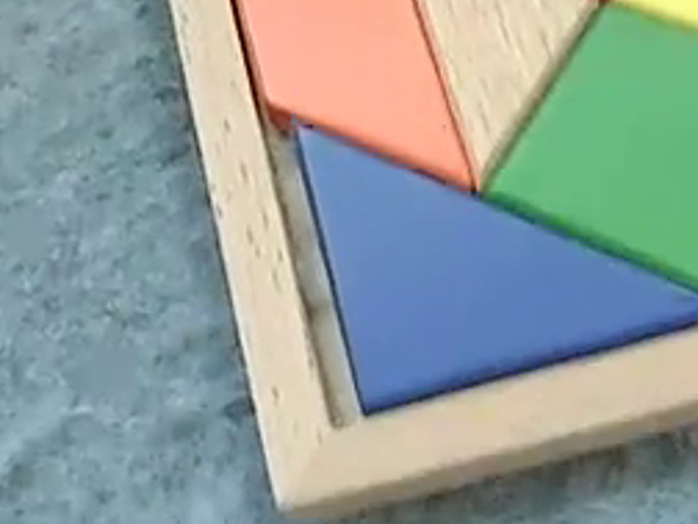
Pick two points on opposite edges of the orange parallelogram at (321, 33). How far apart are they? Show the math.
True size ≈ 2.5 cm
Opposite edges: (251, 57), (414, 3)
Apparent size = √((414 - 251)² + (57 - 3)²) = 172 px
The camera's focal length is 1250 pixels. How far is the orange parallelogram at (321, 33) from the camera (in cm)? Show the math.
Distance from the camera = focal length × true size / apparent size = 1250 × 2.5 / 172 = 18.2 cm
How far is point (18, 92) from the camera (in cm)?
20.8
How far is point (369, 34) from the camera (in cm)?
18.5
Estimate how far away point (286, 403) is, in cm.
16.8
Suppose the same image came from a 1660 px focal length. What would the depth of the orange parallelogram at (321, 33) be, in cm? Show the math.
Distance from the camera = focal length × true size / apparent size = 1660 × 2.5 / 172 = 24.1 cm
